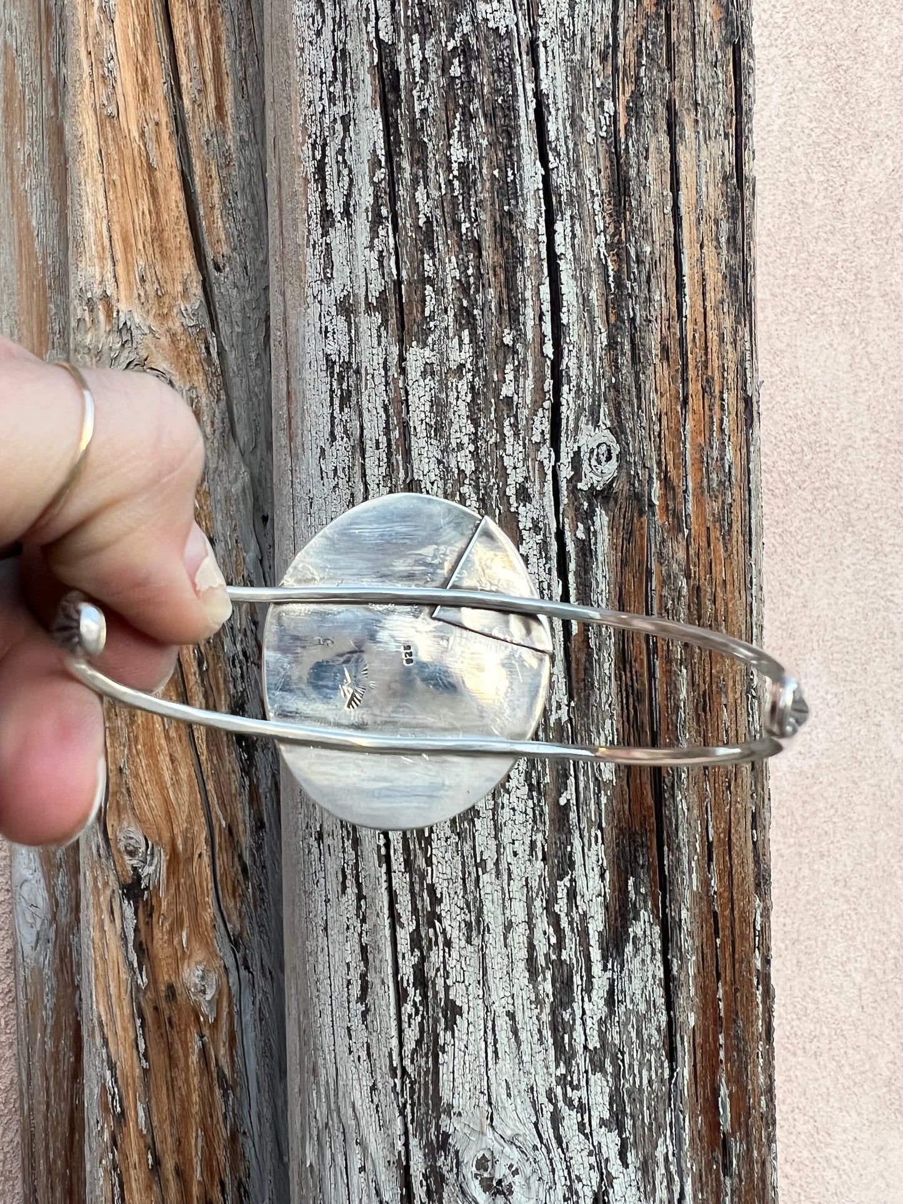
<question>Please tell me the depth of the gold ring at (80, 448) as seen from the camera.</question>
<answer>11.6 cm</answer>
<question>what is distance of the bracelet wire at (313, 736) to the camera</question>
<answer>13.4 cm</answer>
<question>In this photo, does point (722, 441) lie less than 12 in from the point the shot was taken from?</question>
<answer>yes</answer>
